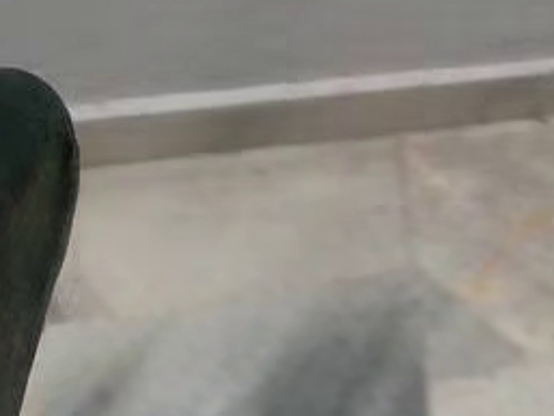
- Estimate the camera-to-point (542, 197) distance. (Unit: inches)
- 37.2 in
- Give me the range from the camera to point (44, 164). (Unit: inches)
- 3.5 in
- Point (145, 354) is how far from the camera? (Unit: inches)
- 32.6 in
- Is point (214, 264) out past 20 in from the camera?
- yes
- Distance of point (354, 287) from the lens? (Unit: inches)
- 34.4 in
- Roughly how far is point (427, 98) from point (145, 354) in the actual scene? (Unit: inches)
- 15.5 in
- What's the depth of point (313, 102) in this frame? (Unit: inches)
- 35.7 in
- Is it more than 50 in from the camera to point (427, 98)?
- no
